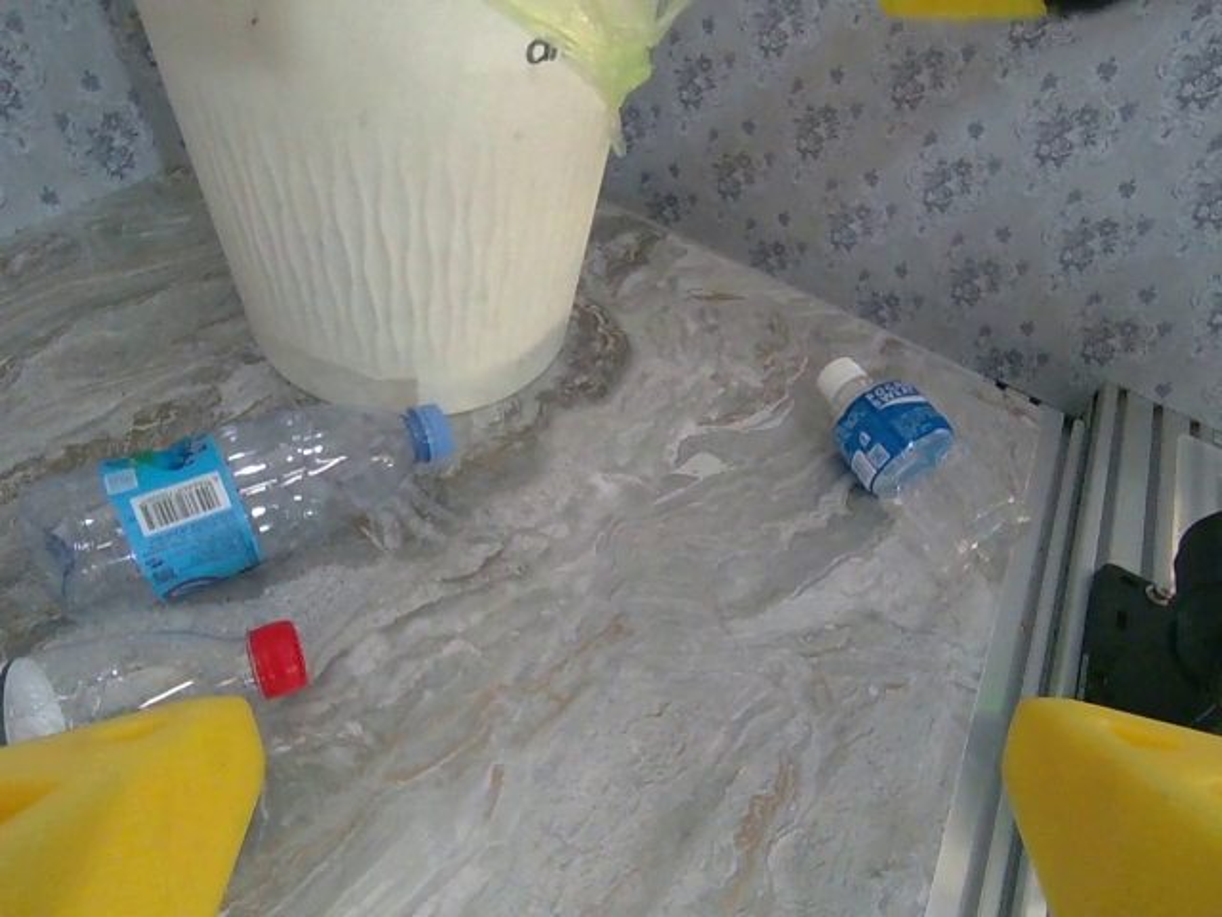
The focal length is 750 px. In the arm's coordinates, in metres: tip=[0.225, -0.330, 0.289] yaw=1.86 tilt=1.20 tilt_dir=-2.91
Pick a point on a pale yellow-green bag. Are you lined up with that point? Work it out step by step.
Pale yellow-green bag: at (604, 37)
Going straight down, the gripper lands: below the picture
Error right in the picture ≈ -0.007 m
Error up in the picture ≈ 0.327 m
Picture right, in the arm's axes = (cos(yaw), sin(yaw)) = (cos(1.86), sin(1.86)) = (-0.285, 0.958)
Picture up, in the arm's axes = (-sin(yaw), cos(yaw)) = (-0.958, -0.285)
Move = error right × picture right + error up × picture up = -0.007 × (-0.285, 0.958) + 0.327 × (-0.958, -0.285) = (-0.311, -0.100) m
Goal = tip + move = (0.225, -0.330) + (-0.311, -0.100) = (-0.086, -0.430) m
Distance to move = √((-0.311)² + (-0.100)²) = 0.327 m
Lined up (within 0.02 m)? 0.327 ≥ 0.02, so no
